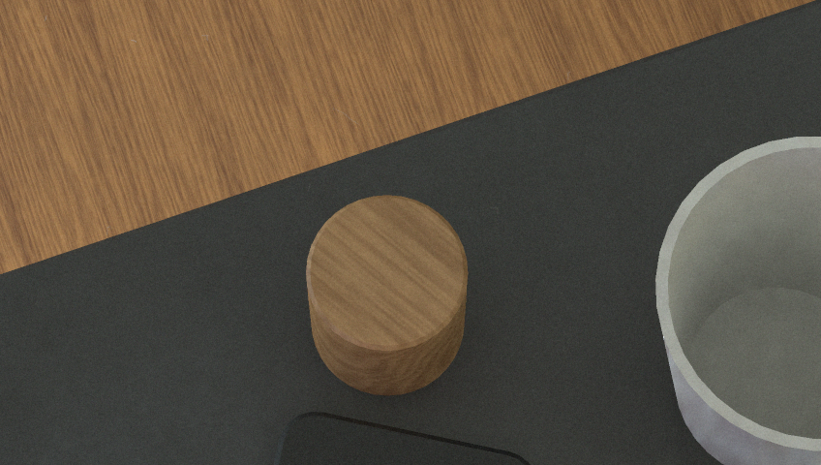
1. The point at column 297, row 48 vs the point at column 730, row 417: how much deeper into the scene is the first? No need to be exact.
41in
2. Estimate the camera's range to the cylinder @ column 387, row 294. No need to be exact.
32in
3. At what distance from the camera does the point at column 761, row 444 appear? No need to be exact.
30in
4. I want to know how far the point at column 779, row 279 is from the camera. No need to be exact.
34in
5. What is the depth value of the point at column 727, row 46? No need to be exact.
35in
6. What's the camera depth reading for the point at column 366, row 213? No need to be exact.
32in
